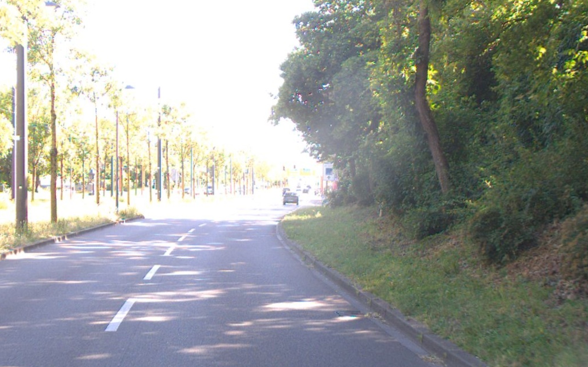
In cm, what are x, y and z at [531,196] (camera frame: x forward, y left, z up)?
(1457, -361, -19)

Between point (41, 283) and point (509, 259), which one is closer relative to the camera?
point (509, 259)

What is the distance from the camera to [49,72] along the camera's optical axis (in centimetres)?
3269

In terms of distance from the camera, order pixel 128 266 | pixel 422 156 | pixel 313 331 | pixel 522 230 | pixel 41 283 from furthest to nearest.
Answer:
pixel 422 156 → pixel 128 266 → pixel 41 283 → pixel 522 230 → pixel 313 331

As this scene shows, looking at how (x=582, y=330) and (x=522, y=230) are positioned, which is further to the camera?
(x=522, y=230)

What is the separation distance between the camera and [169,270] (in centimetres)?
1782

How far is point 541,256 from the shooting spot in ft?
41.8

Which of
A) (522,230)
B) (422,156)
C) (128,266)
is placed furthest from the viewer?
(422,156)

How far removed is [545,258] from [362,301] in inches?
102

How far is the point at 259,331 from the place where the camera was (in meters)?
10.3

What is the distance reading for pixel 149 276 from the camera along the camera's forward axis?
649 inches

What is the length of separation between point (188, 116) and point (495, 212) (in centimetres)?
5800

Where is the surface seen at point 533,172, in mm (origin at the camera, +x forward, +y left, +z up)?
(15051, -3769, 161)

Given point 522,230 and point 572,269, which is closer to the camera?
point 572,269

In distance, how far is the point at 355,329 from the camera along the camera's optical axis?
35.3 ft

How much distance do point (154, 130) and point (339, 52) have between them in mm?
25534

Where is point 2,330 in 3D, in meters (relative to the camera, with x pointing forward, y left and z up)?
(10.00, 3.19, -1.54)

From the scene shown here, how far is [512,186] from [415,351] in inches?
261

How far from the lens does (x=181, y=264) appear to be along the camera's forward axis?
762 inches

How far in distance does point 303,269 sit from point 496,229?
5995 millimetres

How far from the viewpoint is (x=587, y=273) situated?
10412 mm

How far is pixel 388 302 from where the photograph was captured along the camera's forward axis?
480 inches

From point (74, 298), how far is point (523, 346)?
271 inches
